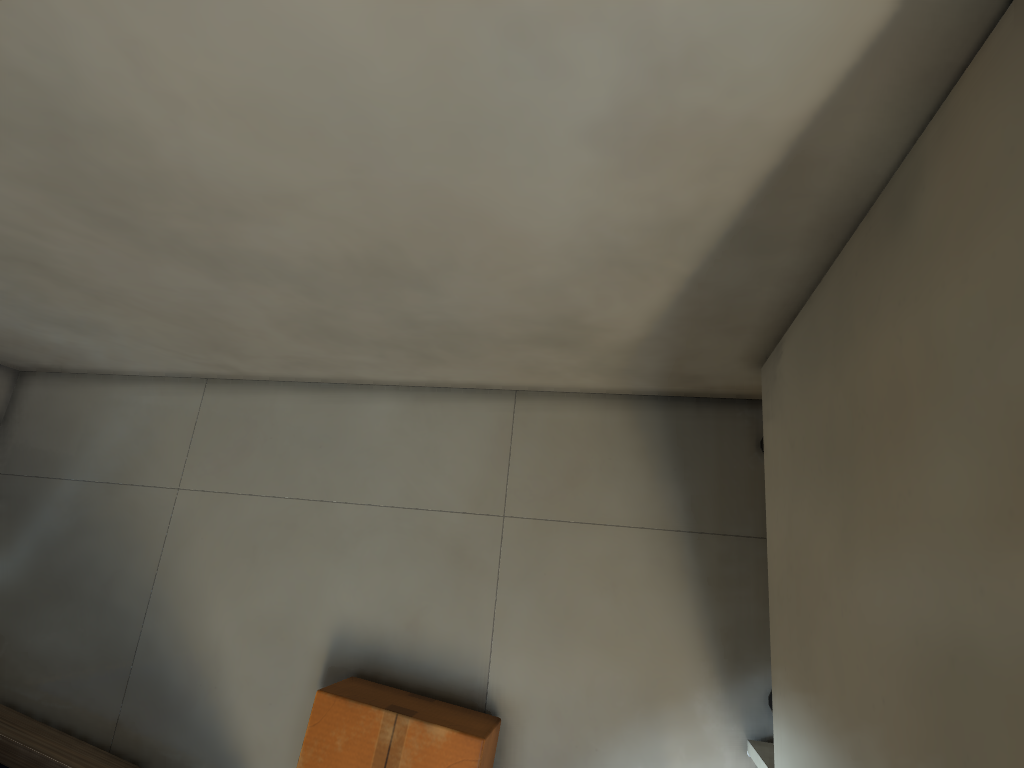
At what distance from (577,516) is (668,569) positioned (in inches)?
5.99

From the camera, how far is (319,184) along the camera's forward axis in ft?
1.52

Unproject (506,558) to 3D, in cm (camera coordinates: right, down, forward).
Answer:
(-0.9, 27.1, 88.8)

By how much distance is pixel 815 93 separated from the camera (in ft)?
1.09

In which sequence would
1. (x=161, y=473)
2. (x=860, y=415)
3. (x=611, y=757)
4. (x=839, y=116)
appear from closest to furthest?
(x=839, y=116), (x=860, y=415), (x=611, y=757), (x=161, y=473)

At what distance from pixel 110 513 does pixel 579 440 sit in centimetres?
85.9

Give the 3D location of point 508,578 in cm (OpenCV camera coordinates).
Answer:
(-0.5, 29.9, 87.8)

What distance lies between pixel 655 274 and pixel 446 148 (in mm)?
242

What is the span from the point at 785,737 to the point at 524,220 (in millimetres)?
577

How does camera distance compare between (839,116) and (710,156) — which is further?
(710,156)

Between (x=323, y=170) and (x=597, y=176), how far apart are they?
21.1cm

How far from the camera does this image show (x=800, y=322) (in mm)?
586

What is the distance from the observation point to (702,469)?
0.88 metres

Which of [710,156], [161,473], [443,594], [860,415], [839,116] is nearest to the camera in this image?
[839,116]

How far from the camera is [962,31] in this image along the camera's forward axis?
287mm

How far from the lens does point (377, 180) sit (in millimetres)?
450

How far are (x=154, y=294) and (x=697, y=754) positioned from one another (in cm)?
92.5

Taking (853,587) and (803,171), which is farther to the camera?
(853,587)

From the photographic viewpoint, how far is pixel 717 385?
847 mm

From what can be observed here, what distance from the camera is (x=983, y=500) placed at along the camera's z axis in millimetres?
276

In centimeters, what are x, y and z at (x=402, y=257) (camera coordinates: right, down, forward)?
(-10.8, -12.5, 56.5)

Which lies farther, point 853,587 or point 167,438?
point 167,438

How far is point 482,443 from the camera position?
3.122ft
